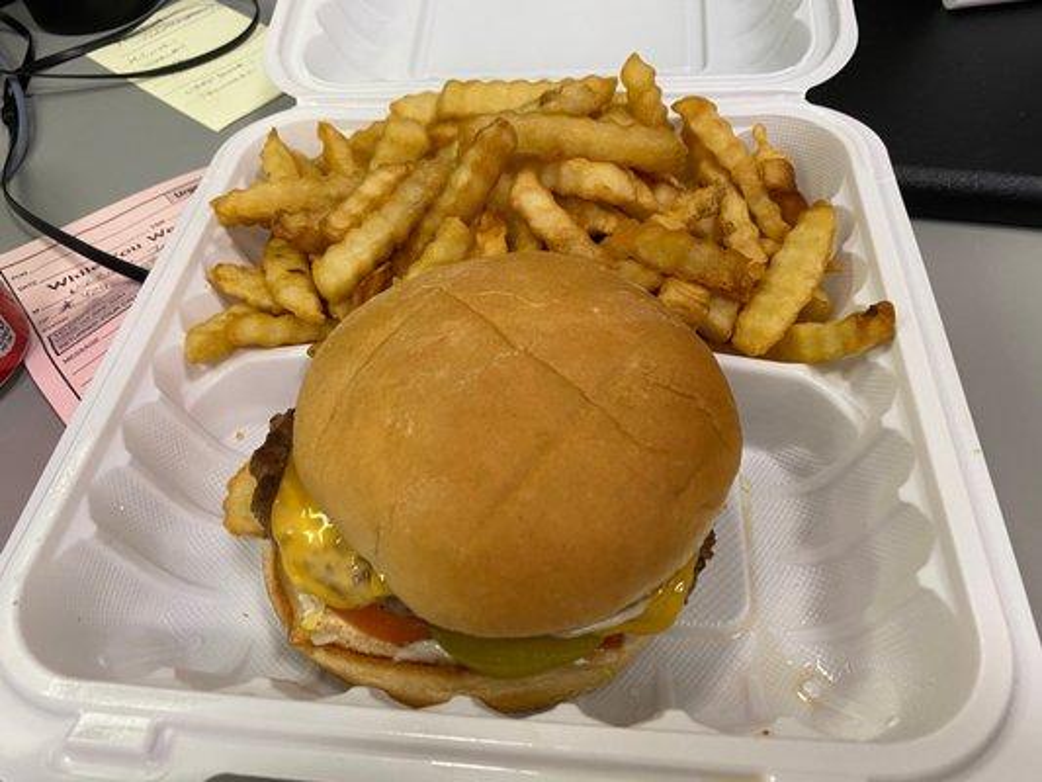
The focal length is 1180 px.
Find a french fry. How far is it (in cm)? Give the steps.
Location: (595, 141)
Opposite edges: (468, 128), (685, 155)
Apparent span = sqrt((685 - 468)^2 + (155 - 128)^2) = 219 px
Actual span: about 6.4 cm
Depth = focal length * actual span / apparent span = 1180 * 6.4 / 219 = 34.5 cm
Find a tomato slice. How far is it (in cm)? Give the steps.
Location: (386, 624)
Opposite edges: (333, 608), (429, 636)
Apparent span = sqrt((429 - 333)^2 + (636 - 608)^2) = 100 px
Actual span: about 2.4 cm
Depth = focal length * actual span / apparent span = 1180 * 2.4 / 100 = 28.3 cm
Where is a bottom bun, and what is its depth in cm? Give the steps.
Location: (448, 677)
Opposite edges: (292, 638), (612, 677)
Apparent span = sqrt((612 - 292)^2 + (677 - 638)^2) = 322 px
Actual span: about 7.8 cm
Depth = focal length * actual span / apparent span = 1180 * 7.8 / 322 = 28.6 cm
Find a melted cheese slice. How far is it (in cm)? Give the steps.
Location: (319, 552)
Opposite edges: (276, 495), (360, 607)
Apparent span = sqrt((360 - 276)^2 + (607 - 495)^2) = 140 px
Actual span: about 3.3 cm
Depth = focal length * actual span / apparent span = 1180 * 3.3 / 140 = 27.8 cm
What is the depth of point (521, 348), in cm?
26.7
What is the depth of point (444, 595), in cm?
25.8
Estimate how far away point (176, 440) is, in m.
0.342
